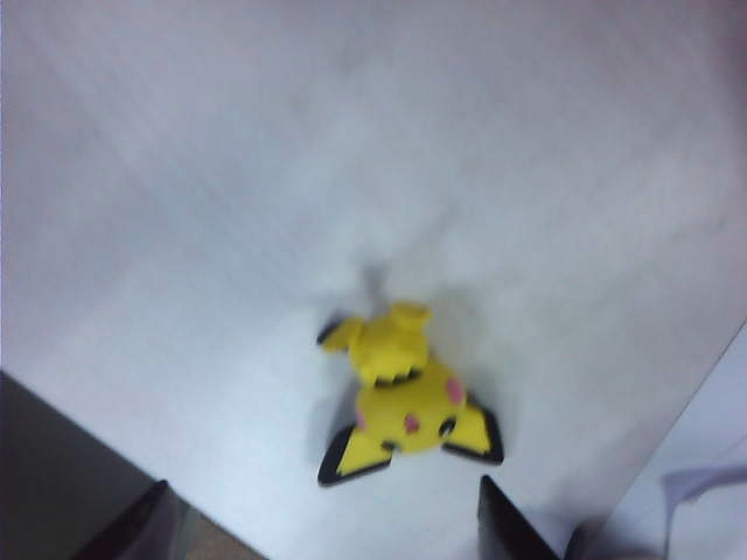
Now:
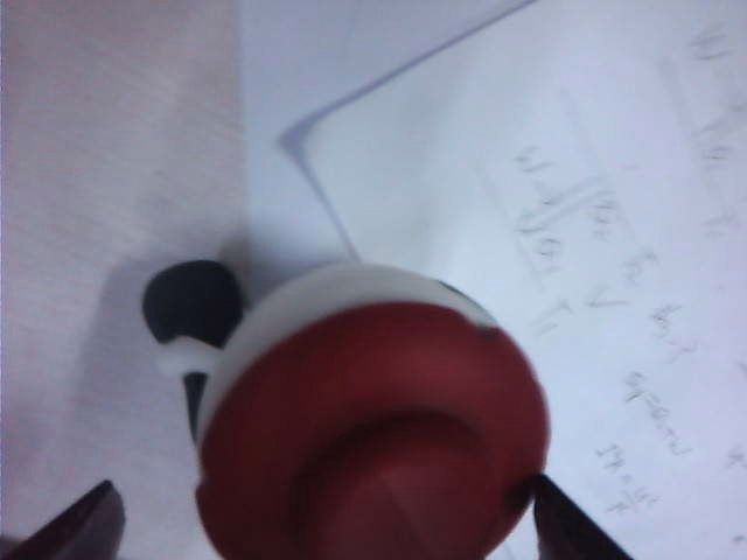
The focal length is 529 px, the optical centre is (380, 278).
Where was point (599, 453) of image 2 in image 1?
out of view
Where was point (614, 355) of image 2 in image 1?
out of view
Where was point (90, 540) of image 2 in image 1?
on the gripper
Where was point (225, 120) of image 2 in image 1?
[629, 454]
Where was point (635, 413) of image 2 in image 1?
out of view
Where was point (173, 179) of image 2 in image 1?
[576, 474]
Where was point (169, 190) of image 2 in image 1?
[570, 479]
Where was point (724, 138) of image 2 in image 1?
out of view
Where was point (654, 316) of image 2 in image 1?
out of view
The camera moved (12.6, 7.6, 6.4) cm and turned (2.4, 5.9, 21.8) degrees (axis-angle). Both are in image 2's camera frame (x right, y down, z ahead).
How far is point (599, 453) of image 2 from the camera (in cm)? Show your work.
Match in image 1: out of view, so can't triangulate
Depth ≈ 18.5 cm
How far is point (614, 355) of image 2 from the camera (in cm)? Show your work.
Match in image 1: out of view, so can't triangulate
Depth ≈ 17.5 cm
